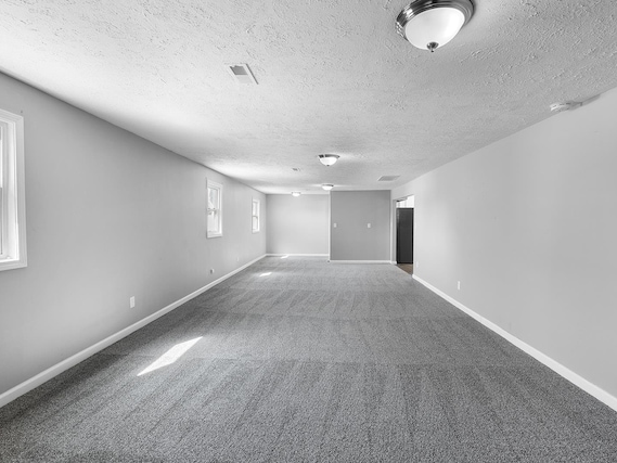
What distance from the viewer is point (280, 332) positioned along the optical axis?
3.46 metres

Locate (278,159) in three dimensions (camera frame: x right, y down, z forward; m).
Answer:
(-0.48, -1.14, 4.75)

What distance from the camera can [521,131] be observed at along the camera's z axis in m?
3.11

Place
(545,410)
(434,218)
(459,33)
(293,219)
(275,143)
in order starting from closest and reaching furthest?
(459,33), (545,410), (275,143), (434,218), (293,219)

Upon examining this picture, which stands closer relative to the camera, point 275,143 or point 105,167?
point 105,167

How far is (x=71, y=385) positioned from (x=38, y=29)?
7.85 feet

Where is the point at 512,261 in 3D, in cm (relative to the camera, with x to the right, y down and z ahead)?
(220, 33, 322)

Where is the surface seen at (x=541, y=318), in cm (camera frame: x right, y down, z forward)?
(217, 81, 278)

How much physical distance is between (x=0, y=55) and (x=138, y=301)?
8.41 ft

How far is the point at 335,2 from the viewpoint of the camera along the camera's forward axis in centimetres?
135

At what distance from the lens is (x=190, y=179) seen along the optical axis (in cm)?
483

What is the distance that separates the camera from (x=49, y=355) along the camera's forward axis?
2400 mm

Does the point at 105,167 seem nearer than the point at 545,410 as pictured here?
No

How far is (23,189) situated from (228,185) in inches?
182

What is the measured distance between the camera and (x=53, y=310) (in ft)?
7.98

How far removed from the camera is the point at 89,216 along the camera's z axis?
2.78 meters

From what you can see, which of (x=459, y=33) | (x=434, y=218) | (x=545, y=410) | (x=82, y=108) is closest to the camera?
(x=459, y=33)

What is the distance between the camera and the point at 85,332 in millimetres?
2750

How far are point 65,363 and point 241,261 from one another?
17.5 ft

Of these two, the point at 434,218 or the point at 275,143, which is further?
the point at 434,218

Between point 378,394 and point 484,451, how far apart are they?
71 centimetres

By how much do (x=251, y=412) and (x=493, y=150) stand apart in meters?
3.75

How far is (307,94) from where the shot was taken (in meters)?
2.30
